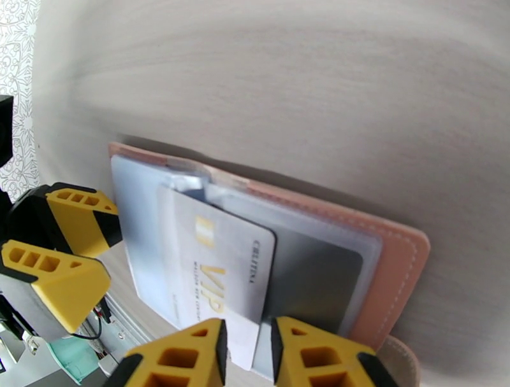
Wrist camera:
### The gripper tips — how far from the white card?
3.3 centimetres

